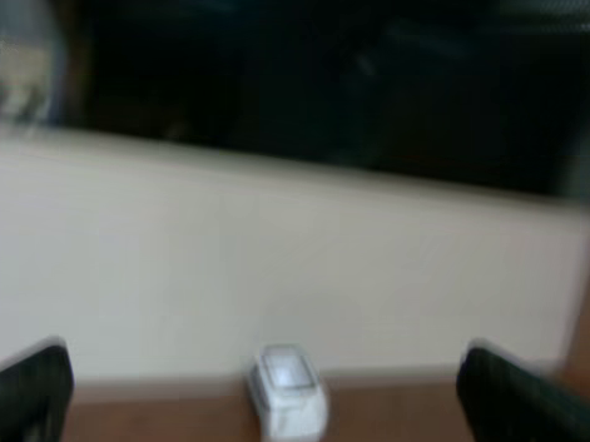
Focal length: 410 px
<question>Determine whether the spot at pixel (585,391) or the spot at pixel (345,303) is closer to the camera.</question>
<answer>The spot at pixel (345,303).</answer>
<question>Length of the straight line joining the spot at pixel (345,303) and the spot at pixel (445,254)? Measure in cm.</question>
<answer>23 centimetres.</answer>
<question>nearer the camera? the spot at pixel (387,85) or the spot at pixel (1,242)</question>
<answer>The spot at pixel (1,242).</answer>
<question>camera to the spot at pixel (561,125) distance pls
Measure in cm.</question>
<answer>90 centimetres.</answer>
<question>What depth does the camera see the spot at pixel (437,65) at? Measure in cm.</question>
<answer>76 centimetres.</answer>
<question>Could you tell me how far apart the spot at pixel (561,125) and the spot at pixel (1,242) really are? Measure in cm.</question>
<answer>106 centimetres.</answer>
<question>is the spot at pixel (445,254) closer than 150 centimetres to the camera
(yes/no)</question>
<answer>Yes.</answer>
